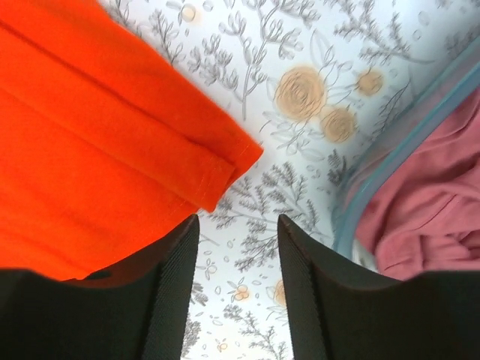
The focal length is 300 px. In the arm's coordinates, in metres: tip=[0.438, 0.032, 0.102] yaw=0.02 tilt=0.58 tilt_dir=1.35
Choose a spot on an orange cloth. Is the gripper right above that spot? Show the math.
Orange cloth: pixel (115, 149)
Where the gripper would land: (223, 179)
Error right in the image ≈ -0.076 m
Error up in the image ≈ 0.023 m
Image right, in the arm's axes = (cos(yaw), sin(yaw)) = (cos(0.02), sin(0.02)) = (1.000, 0.020)
Image up, in the arm's axes = (-sin(yaw), cos(yaw)) = (-0.020, 1.000)
Move = error right × image right + error up × image up = -0.076 × (1.000, 0.020) + 0.023 × (-0.020, 1.000) = (-0.076, 0.021) m
Goal = tip + move = (0.438, 0.032) + (-0.076, 0.021) = (0.362, 0.053) m
Distance to move = √((-0.076)² + 0.021²) = 0.079 m
Lined up (within 0.02 m)? 0.079 ≥ 0.02, so no
